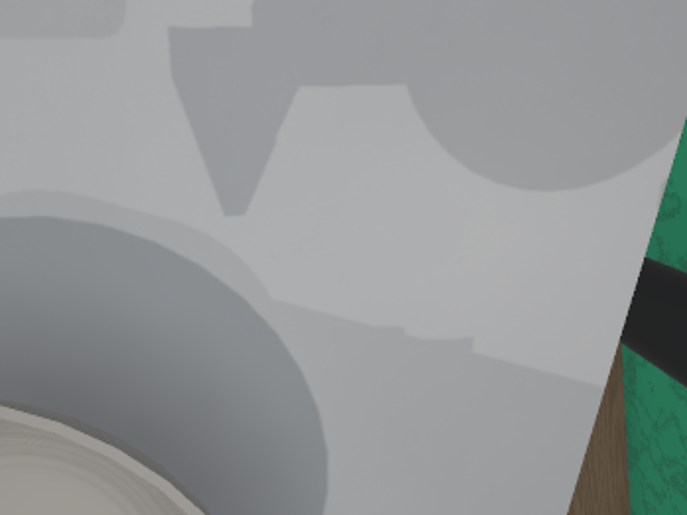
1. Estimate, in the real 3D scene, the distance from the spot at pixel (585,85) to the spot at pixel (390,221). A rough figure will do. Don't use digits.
fifty-nine millimetres
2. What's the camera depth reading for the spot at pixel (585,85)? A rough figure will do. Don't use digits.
one hundred sixty-one millimetres
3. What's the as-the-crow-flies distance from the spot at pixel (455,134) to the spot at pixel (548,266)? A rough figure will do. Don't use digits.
forty-six millimetres
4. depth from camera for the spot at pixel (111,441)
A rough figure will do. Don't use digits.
one hundred twenty-nine millimetres
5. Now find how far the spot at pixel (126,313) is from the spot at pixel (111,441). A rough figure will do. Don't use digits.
forty-five millimetres
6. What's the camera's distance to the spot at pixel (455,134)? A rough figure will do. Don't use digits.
one hundred sixty-one millimetres
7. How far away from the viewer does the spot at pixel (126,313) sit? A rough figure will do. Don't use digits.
one hundred sixty-four millimetres
